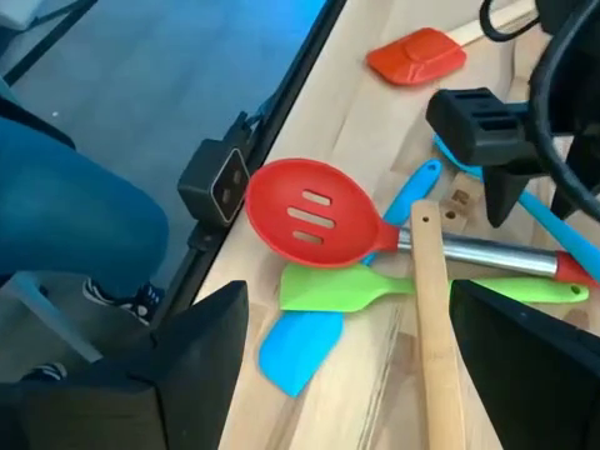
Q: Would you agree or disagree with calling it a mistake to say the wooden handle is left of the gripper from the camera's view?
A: agree
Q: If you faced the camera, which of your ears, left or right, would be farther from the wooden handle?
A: right
